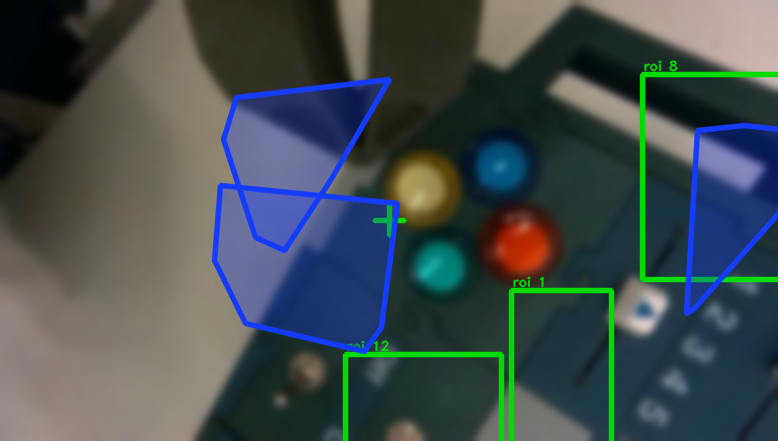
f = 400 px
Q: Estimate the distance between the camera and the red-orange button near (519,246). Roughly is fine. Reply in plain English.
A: The range from the camera to the red-orange button near (519,246) is 6 inches.
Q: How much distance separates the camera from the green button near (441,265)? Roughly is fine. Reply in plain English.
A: The distance from the camera to the green button near (441,265) is 6 inches.
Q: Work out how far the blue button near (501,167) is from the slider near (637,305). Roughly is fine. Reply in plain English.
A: The straight-line distance between the blue button near (501,167) and the slider near (637,305) is 3 inches.
